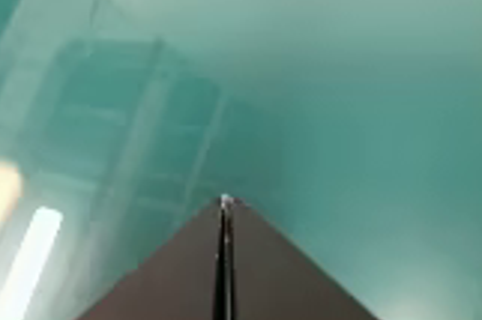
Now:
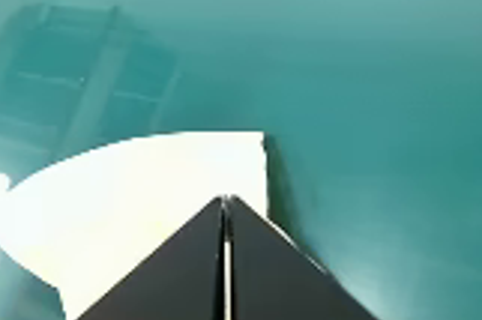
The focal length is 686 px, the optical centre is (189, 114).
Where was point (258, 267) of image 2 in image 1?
on the gripper
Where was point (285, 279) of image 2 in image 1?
on the gripper
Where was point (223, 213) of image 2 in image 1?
on the gripper
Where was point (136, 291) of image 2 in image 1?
on the gripper
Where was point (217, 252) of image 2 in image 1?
on the gripper
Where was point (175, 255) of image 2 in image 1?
on the gripper
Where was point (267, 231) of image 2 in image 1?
on the gripper
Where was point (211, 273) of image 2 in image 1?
on the gripper
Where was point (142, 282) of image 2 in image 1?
on the gripper
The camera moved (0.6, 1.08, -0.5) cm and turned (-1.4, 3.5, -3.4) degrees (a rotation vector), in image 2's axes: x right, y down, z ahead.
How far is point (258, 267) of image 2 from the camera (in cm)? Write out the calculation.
Match in image 1: it moves with the camera, so can't triangulate
Depth ≈ 13.2 cm
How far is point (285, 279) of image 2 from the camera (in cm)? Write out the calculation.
Match in image 1: it moves with the camera, so can't triangulate
Depth ≈ 12.2 cm
